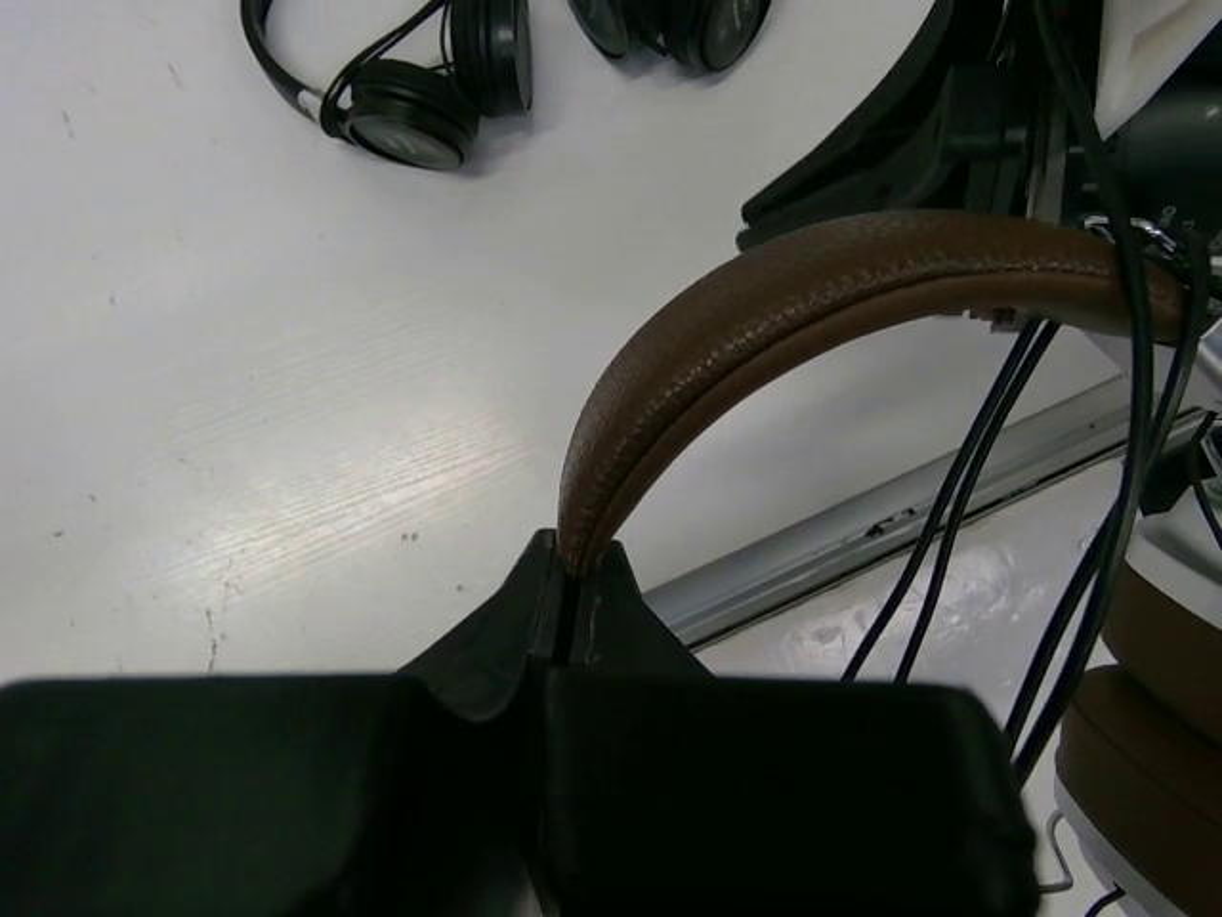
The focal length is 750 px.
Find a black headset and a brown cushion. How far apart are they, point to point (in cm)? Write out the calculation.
Black headset: at (701, 33), depth ≈ 40.9 cm
Brown cushion: at (1156, 639), depth ≈ 16.0 cm
Offset across the image ≈ 28.3 cm
Depth offset = 40.9 − 16.0 = 24.9 cm
Distance = √(offset across the image² + depth offset²) = √(28.3² + 24.9²) = 37.7 cm
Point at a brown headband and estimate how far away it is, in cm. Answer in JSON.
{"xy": [837, 281], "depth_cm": 10.4}
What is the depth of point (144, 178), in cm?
42.0
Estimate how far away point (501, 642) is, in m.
0.09
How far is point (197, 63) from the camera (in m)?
0.43
